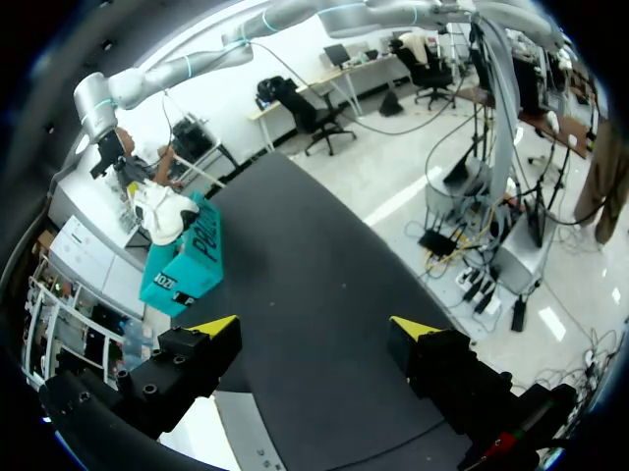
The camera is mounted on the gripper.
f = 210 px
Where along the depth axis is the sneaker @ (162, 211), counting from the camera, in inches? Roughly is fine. 13
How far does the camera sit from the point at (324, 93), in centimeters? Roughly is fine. 173
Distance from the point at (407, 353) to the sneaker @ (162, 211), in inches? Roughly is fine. 17
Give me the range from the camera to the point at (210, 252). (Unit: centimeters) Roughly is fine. 59
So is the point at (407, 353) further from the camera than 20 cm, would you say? no
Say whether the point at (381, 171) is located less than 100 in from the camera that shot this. yes
